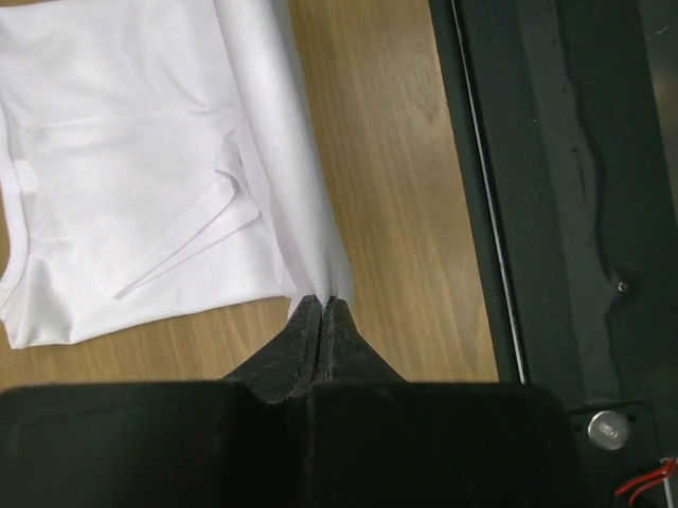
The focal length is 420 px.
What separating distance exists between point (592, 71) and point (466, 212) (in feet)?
0.443

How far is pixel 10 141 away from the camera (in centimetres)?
30.3

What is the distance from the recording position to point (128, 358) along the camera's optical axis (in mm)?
309

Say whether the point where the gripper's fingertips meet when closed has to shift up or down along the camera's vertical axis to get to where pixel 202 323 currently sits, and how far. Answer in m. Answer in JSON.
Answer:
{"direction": "down", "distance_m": 0.031}

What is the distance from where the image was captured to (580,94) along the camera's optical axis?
0.296 meters

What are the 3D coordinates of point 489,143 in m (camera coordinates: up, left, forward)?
(0.085, -0.107, 0.299)

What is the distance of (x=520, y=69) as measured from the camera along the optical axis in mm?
296

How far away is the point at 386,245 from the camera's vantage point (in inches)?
11.97

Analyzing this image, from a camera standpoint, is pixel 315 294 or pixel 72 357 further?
pixel 72 357

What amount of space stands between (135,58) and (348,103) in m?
0.159

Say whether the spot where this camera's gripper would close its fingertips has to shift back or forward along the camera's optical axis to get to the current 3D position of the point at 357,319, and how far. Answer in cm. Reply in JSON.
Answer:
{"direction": "forward", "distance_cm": 15.7}

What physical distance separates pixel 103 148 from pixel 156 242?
0.261ft

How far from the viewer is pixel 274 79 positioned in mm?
155

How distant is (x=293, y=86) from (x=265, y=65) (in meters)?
0.013

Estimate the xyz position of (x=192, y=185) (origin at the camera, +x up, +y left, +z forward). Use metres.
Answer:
(0.055, 0.110, 0.303)

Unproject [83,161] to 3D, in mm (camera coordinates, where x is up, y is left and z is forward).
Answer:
(73, 191, 303)

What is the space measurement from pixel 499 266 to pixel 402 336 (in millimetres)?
88

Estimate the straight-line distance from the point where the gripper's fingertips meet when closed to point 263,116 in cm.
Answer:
7.5

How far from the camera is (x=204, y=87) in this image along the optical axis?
11.82 inches

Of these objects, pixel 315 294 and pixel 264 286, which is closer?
pixel 315 294

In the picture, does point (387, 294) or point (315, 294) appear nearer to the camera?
point (315, 294)

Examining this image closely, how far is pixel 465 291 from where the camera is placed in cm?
30.5

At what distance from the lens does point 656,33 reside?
0.294 m

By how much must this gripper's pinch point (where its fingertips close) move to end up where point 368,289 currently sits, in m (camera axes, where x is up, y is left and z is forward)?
(-0.005, -0.025, 0.156)

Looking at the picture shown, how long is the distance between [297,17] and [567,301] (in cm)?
28.6
